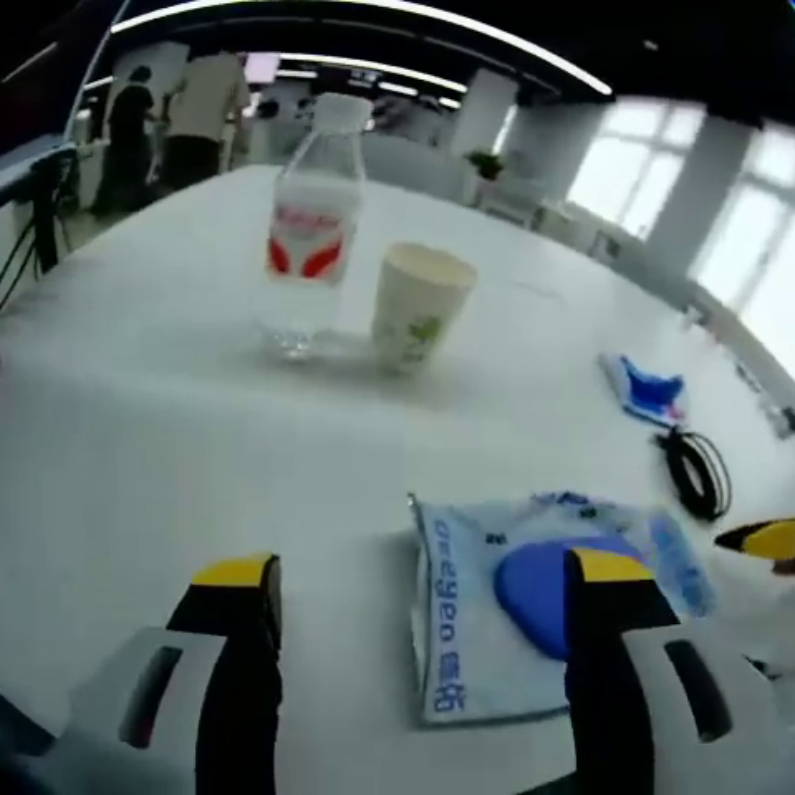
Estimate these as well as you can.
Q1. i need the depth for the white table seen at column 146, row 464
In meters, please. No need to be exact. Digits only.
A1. 0.15

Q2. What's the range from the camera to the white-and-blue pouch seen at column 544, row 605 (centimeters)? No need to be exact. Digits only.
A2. 15

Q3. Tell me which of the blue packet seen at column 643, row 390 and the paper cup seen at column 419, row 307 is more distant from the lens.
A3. blue packet

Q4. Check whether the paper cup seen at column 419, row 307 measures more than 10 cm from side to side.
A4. No.

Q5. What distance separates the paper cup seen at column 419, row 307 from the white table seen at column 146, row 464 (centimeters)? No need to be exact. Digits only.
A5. 19

